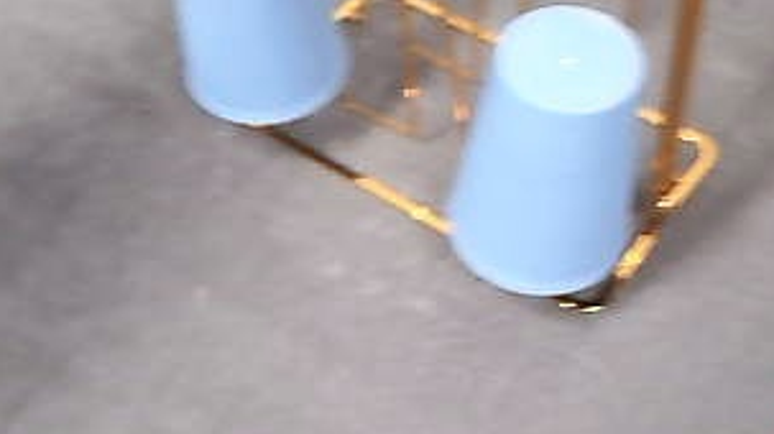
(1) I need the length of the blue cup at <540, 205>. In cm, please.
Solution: 12.7 cm
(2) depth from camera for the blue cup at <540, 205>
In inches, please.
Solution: 18.4 in
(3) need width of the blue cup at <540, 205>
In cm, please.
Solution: 6.9 cm
